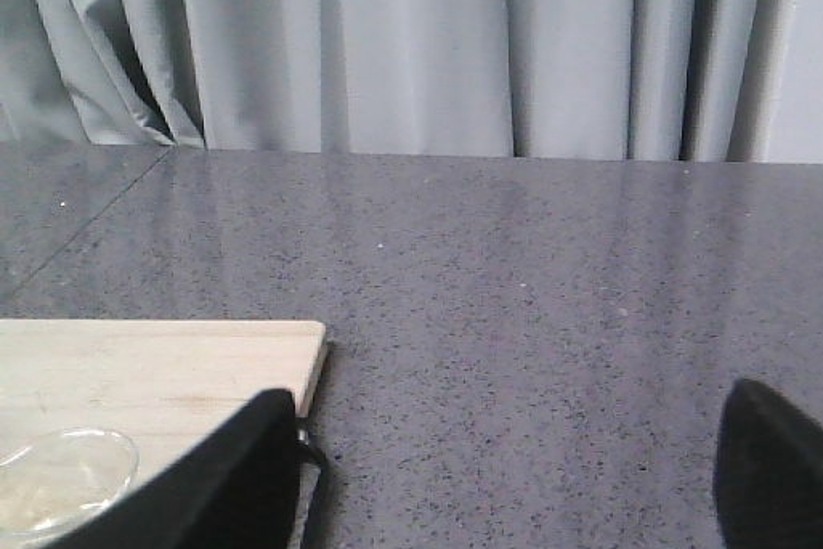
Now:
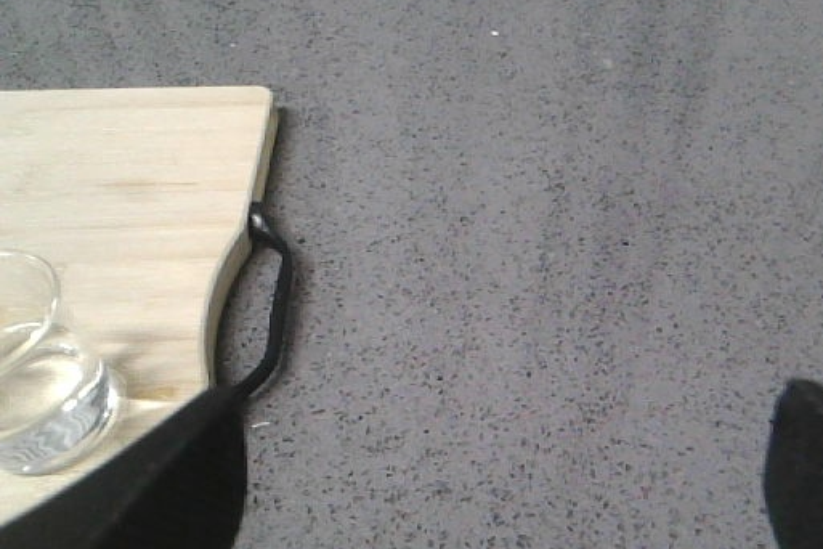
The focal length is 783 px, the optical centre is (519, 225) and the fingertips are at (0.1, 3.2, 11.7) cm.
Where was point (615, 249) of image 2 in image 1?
[633, 474]
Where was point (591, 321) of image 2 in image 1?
[610, 541]
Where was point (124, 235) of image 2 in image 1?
[182, 442]
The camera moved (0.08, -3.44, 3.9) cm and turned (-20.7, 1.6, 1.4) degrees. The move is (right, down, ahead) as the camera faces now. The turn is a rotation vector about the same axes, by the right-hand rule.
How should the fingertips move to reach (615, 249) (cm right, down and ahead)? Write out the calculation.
Same point in image 1: (633, 474)
Lens distortion: small
Corrected for the turn = (633, 474) rotated by (20.7, -1.6, -1.4) degrees = (608, 180)
Parallax in y = 180 - 249 = -69 px
Pixels from centre = 180 - 225 = -45 px
Depth = (focal length * move down - pixels from centre * move ahead) / parallax = (783 * (-3.44) - (-45) * 3.9) / (-69) = (-2693.52 - (-175.5)) / (-69) = -2518.02 / (-69) = 36.5 cm
Right of the camera = (x - centre x) * depth / focal length = (615 - 519) * 36.5 / 783 = 4.5 cm
Down from the camera = (y - centre y) * depth / focal length = (249 - 225) * 36.5 / 783 = 1.1 cm
Offset = (right, down, depth) - fingertips = (4.5, 1.1, 36.5) - (0.1, 3.2, 11.7) = (4.4, -2.1, 24.8) cm
Between the fingers? no
